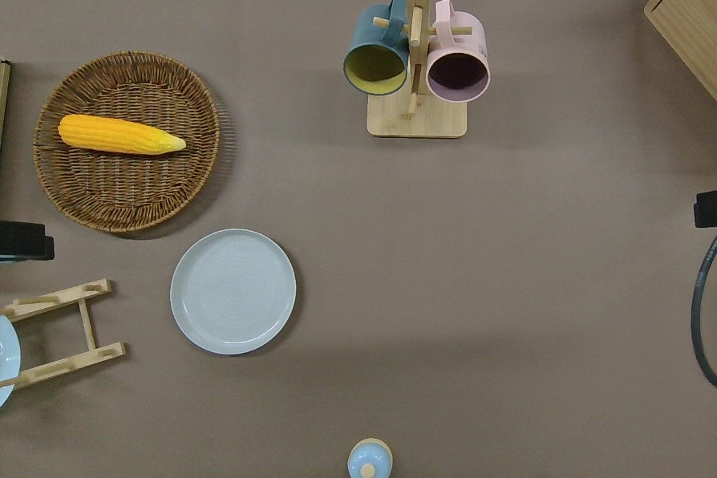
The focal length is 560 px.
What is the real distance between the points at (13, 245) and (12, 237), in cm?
0.6
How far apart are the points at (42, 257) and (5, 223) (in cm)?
7.4
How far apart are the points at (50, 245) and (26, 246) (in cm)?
4.3
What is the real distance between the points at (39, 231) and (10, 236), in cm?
3.0
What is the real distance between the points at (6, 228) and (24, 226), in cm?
1.6
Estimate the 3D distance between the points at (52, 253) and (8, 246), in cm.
7.0
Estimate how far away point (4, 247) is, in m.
0.419
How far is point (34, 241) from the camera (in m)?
0.451
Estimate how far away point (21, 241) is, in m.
0.434
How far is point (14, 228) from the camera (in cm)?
43.1
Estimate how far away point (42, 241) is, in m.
0.456
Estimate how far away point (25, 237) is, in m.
0.451
